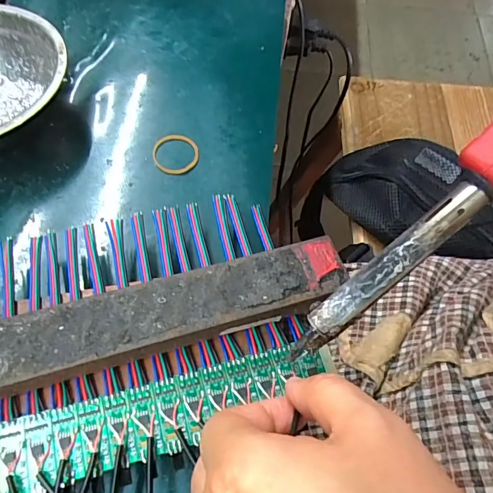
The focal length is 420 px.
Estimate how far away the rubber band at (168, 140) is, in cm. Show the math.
Edge pixels: (151, 155), (199, 155)
Physical span ≈ 3.3 cm
Apparent span = 199 - 151 = 48 px
Distance from the camera = focal length × physical span / apparent span = 420 × 3.3 / 48 = 28.9 cm
